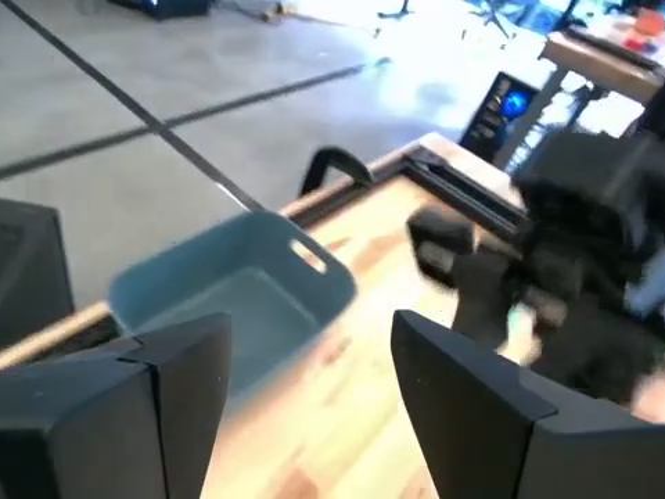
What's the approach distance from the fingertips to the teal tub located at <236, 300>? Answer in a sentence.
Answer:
The approach-axis offset between the TCP and the teal tub located at <236, 300> is 34 centimeters.
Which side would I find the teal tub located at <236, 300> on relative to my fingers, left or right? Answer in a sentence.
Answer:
Aligning the TCP with the teal tub located at <236, 300> requires a shift to the left.
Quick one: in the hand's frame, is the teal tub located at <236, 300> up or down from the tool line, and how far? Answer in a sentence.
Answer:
For the arm to point straight at the teal tub located at <236, 300>, its up/down shift in the gripper's own frame is 15 centimeters down.
